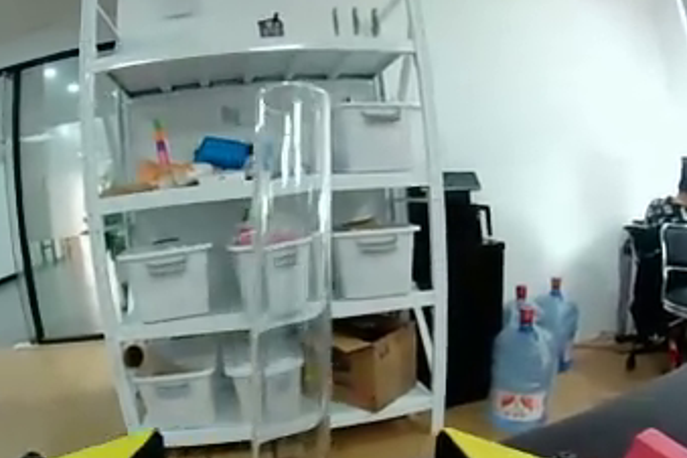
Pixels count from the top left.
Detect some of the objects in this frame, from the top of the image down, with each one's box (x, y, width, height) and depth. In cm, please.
1. white plastic storage bin: [332, 103, 83, 69], 132.1 cm
2. black office chair: [622, 223, 49, 148], 150.4 cm
3. white plastic storage bin: [332, 225, 85, 75], 137.6 cm
4. white plastic storage bin: [116, 243, 97, 79], 129.0 cm
5. large blue water bottle: [535, 276, 45, 97], 180.7 cm
6. large blue water bottle: [490, 306, 67, 128], 141.8 cm
7. brown cardboard box: [332, 316, 85, 95], 143.1 cm
8. white plastic storage bin: [132, 340, 85, 90], 139.2 cm

